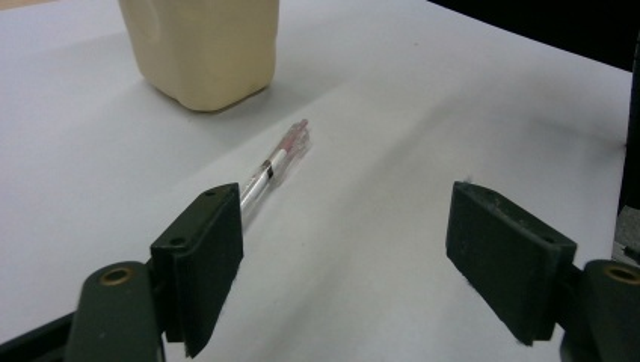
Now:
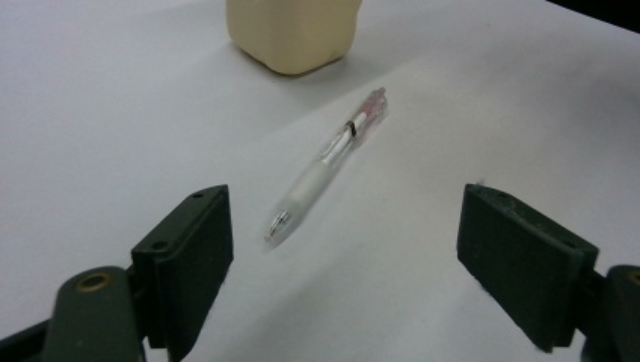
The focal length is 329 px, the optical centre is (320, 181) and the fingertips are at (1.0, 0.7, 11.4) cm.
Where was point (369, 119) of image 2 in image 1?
[289, 155]
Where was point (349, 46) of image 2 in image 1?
[271, 75]
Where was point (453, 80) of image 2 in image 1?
[380, 104]
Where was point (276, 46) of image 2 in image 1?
[186, 84]
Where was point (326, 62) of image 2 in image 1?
[248, 94]
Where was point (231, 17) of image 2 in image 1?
[139, 54]
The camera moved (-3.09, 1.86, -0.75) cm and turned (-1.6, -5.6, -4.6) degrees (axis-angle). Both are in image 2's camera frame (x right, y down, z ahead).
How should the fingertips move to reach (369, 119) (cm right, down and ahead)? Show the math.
Same point in image 1: (289, 155)
Lens distortion: small
Corrected for the turn = (289, 155) rotated by (1.6, 5.6, 4.6) degrees = (324, 145)
Parallax in x = 324 - 369 = -45 px
Pixels from centre = 324 - 320 = 4 px
Depth = (focal length * move right - pixels from centre * move ahead) / parallax = (329 * (-3.09) - 4 * (-0.75)) / (-45) = (-1016.61 - (-3)) / (-45) = -1013.61 / (-45) = 22.5 cm
Right of the camera = (x - centre x) * depth / focal length = (369 - 320) * 22.5 / 329 = 3.4 cm
Down from the camera = (y - centre y) * depth / focal length = (119 - 181) * 22.5 / 329 = -4.2 cm
Offset = (right, down, depth) - fingertips = (3.4, -4.2, 22.5) - (1.0, 0.7, 11.4) = (2.4, -4.9, 11.1) cm
If I closed now, would that point be between the fingertips? no
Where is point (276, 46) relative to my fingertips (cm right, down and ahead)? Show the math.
Same point in image 1: (186, 84)
Lens distortion: small
Corrected for the turn = (186, 84) rotated by (1.6, 5.6, 4.6) degrees = (229, 68)
Parallax in x = 229 - 276 = -47 px
Pixels from centre = 229 - 320 = -91 px
Depth = (focal length * move right - pixels from centre * move ahead) / parallax = (329 * (-3.09) - (-91) * (-0.75)) / (-47) = (-1016.61 - 68.25) / (-47) = -1084.86 / (-47) = 23.1 cm
Right of the camera = (x - centre x) * depth / focal length = (276 - 320) * 23.1 / 329 = -3.1 cm
Down from the camera = (y - centre y) * depth / focal length = (46 - 181) * 23.1 / 329 = -9.5 cm
Offset = (right, down, depth) - fingertips = (-3.1, -9.5, 23.1) - (1.0, 0.7, 11.4) = (-4.1, -10.2, 11.7) cm
If I closed now, would that point be between the fingertips? no
